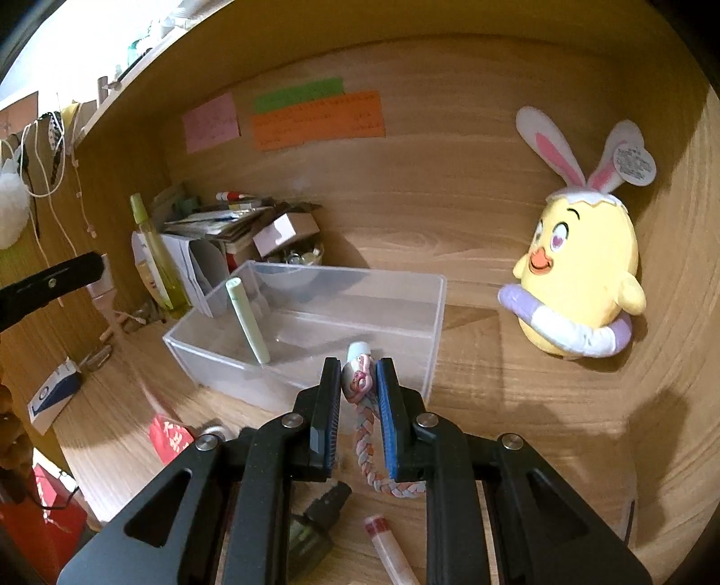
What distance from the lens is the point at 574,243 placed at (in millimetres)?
186

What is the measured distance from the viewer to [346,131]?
0.327 meters

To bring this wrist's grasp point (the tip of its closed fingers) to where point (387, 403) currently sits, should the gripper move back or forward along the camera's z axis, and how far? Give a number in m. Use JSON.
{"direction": "back", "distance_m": 0.041}

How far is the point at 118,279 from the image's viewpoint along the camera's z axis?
0.397 m

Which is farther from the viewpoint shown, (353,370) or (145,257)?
(145,257)

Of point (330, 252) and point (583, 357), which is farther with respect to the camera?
point (330, 252)

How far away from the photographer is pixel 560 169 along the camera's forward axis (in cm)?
22.6

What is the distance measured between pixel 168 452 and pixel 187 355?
3.99 inches

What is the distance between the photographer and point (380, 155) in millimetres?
333

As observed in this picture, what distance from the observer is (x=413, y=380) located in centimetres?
26.5

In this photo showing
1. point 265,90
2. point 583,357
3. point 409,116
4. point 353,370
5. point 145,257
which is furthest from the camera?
point 145,257

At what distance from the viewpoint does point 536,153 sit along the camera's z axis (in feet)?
0.826

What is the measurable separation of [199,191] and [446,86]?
1.568 ft

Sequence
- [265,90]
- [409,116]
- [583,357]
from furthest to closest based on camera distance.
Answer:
[265,90]
[409,116]
[583,357]

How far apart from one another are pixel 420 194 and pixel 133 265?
544 mm

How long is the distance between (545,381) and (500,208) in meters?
0.220

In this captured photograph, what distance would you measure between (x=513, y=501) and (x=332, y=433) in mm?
57

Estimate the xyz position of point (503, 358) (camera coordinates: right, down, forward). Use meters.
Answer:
(0.161, 0.065, 0.267)

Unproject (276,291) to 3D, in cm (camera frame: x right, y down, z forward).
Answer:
(-10.8, -1.0, 37.2)

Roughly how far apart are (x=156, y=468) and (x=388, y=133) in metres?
0.473

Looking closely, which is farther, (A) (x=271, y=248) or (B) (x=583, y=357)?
(A) (x=271, y=248)

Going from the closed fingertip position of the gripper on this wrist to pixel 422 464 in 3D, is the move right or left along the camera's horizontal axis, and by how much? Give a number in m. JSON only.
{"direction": "right", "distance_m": 0.017}

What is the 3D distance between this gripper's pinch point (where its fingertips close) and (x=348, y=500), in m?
0.127

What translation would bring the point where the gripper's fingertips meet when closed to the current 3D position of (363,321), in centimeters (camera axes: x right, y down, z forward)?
(0.9, -0.9, 21.4)

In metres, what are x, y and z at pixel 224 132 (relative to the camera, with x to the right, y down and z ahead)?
(-0.225, -0.286, 0.379)

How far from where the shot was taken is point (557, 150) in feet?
0.695

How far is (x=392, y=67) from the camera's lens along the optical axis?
25.3 cm
